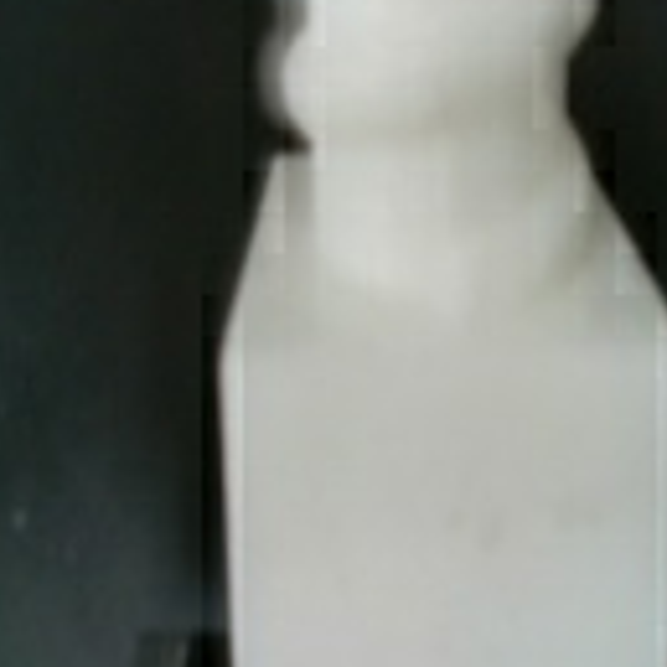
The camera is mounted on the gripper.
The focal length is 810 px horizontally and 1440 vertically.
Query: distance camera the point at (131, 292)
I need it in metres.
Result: It's roughly 0.084 metres from the lens.
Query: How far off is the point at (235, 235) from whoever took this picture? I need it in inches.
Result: It's about 3.3 inches away.
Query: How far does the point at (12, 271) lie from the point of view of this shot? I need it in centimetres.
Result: 8.4 centimetres, roughly.
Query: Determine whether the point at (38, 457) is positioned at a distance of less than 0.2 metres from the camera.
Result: Yes.
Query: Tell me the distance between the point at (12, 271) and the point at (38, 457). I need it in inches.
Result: I get 0.5 inches.
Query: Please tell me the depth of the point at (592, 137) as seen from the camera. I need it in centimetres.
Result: The point at (592, 137) sits about 8.1 centimetres away.
